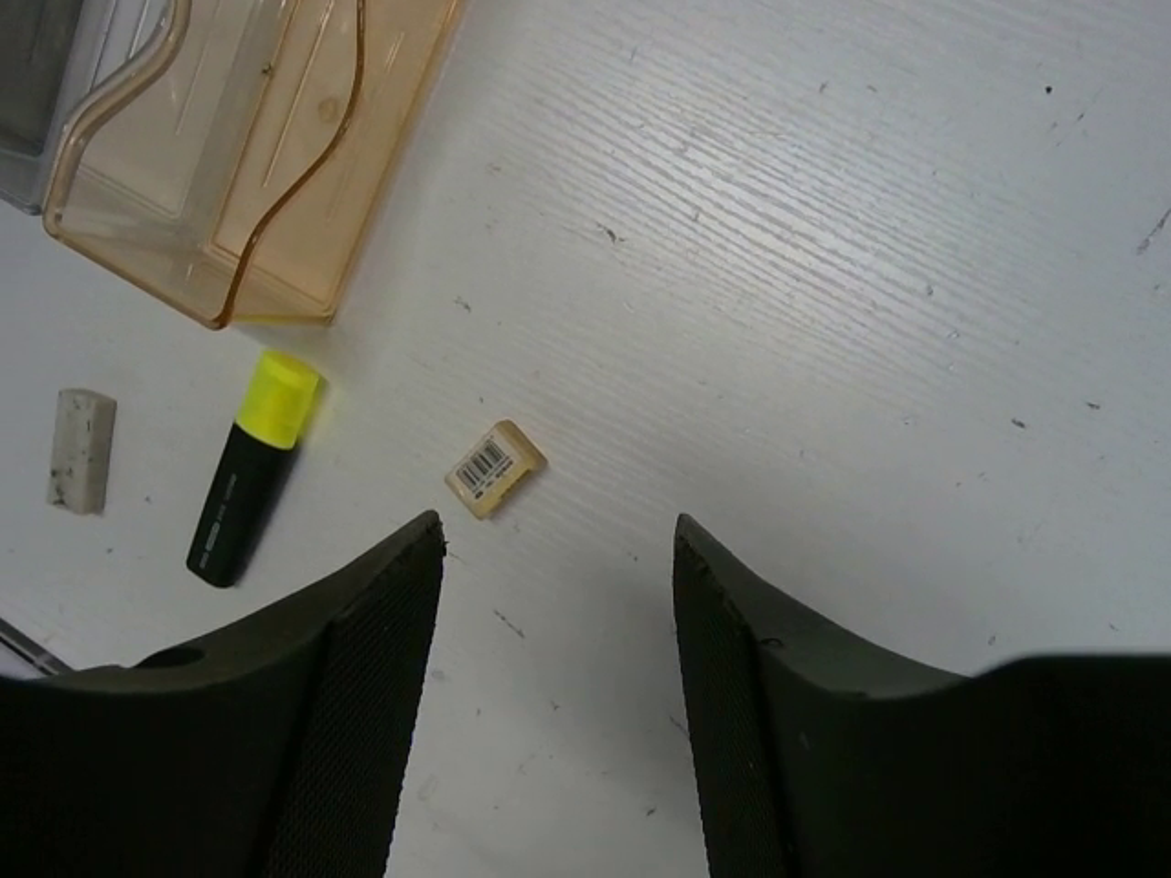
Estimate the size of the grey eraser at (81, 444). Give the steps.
Actual span: about 5.4 cm
Opposite edges: (74, 511), (88, 393)
Span in the image = sqrt((88 - 74)^2 + (511 - 393)^2) = 119 px
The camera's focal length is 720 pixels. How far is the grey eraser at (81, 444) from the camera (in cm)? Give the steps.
Depth = focal length * actual span / span in the image = 720 * 5.4 / 119 = 32.7 cm
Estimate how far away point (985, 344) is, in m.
0.231
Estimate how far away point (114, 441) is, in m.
0.324
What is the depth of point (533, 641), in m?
0.283
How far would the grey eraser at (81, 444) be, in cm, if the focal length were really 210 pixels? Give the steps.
Depth = focal length * actual span / span in the image = 210 * 5.4 / 119 = 9.5 cm
